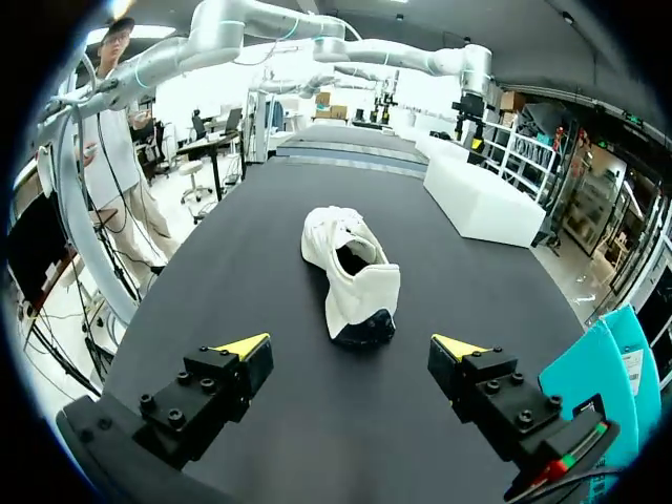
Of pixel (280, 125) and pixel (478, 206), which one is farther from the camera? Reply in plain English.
Pixel (280, 125) is farther.

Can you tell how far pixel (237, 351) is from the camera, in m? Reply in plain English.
Close to 0.084 metres.

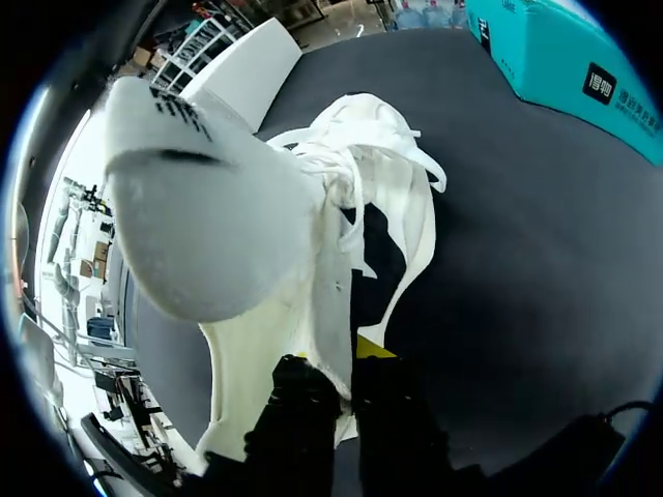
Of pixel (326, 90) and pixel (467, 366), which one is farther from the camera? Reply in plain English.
Pixel (326, 90) is farther.

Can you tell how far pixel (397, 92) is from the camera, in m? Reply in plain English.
Close to 0.220 metres.

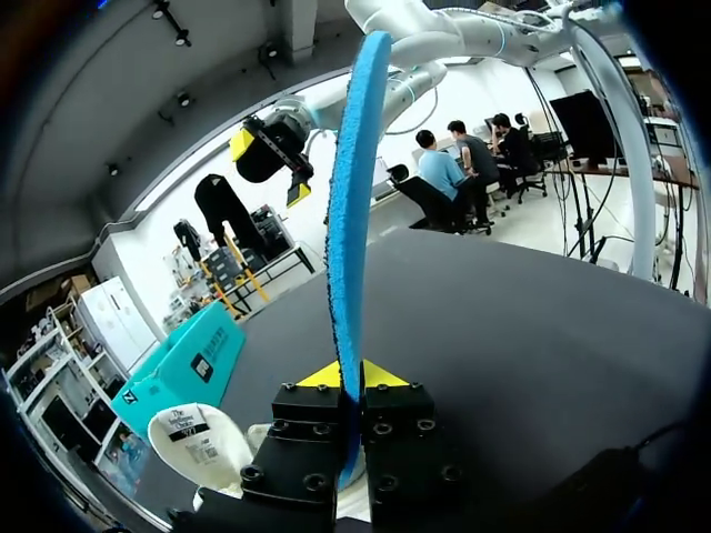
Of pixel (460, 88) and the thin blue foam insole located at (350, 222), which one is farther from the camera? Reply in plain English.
Pixel (460, 88) is farther.

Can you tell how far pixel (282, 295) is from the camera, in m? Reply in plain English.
Close to 0.908 metres.

